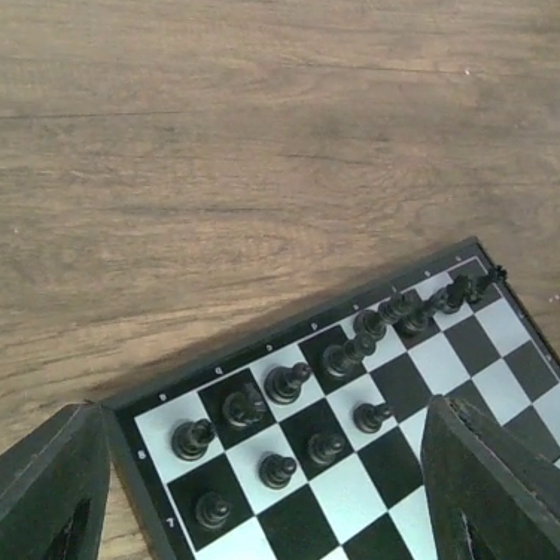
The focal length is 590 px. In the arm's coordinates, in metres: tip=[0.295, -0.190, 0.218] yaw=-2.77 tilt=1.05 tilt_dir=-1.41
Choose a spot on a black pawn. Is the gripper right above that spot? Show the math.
Black pawn: at (282, 383)
Spot straight below the gripper: (106, 541)
Gap right in the image ~ 0.072 m
Gap up in the image ~ 0.070 m
Image right, in the arm's axes = (cos(yaw), sin(yaw)) = (cos(-2.77), sin(-2.77)) = (-0.932, -0.363)
Image up, in the arm's axes = (-sin(yaw), cos(yaw)) = (0.363, -0.932)
Move = gap right * image right + gap up * image up = 0.072 * (-0.932, -0.363) + 0.070 * (0.363, -0.932) = (-0.042, -0.091) m
New position = tip + move = (0.295, -0.190) + (-0.042, -0.091) = (0.253, -0.281) m
Distance to move = sqrt((-0.042)**2 + (-0.091)**2) = 0.100 m
Lined up (within 0.02 m)? 0.100 >= 0.02, so no
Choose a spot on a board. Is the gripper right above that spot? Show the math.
Board: at (352, 516)
Spot straight below the gripper: (106, 541)
Gap right in the image ~ 0.114 m
Gap up in the image ~ 0.012 m
Image right, in the arm's axes = (cos(yaw), sin(yaw)) = (cos(-2.77), sin(-2.77)) = (-0.932, -0.363)
Image up, in the arm's axes = (-sin(yaw), cos(yaw)) = (0.363, -0.932)
Move = gap right * image right + gap up * image up = 0.114 * (-0.932, -0.363) + 0.012 * (0.363, -0.932) = (-0.102, -0.053) m
New position = tip + move = (0.295, -0.190) + (-0.102, -0.053) = (0.193, -0.243) m
Distance to move = sqrt((-0.102)**2 + (-0.053)**2) = 0.115 m
Lined up (within 0.02 m)? 0.115 >= 0.02, so no
